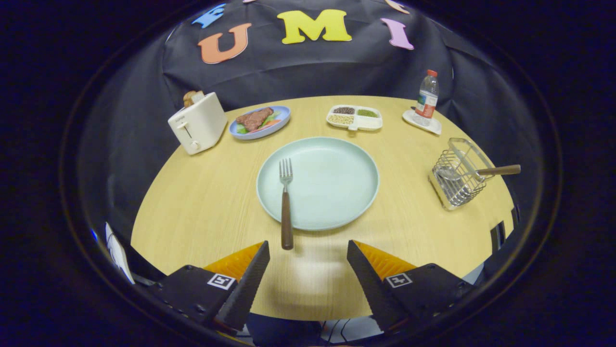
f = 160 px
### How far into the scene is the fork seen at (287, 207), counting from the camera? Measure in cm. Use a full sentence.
The depth of the fork seen at (287, 207) is 19.9 centimetres.

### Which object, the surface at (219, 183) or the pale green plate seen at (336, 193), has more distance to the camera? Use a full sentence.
Between the surface at (219, 183) and the pale green plate seen at (336, 193), the more distant from the lens is the surface at (219, 183).

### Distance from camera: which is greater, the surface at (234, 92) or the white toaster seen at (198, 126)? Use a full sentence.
Measured from the camera, the farther of the surface at (234, 92) and the white toaster seen at (198, 126) is the surface at (234, 92).

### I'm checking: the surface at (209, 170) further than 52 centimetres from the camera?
No.

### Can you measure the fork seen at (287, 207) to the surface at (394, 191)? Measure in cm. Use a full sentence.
The fork seen at (287, 207) and the surface at (394, 191) sit about 17.8 centimetres from each other.

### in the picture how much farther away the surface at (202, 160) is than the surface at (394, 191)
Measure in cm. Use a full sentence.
Measured from the camera, the surface at (202, 160) sits behind the surface at (394, 191) by 13.1 centimetres.

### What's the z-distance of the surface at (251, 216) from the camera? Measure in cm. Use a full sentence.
The camera sees the surface at (251, 216) at a depth of 23.1 centimetres.

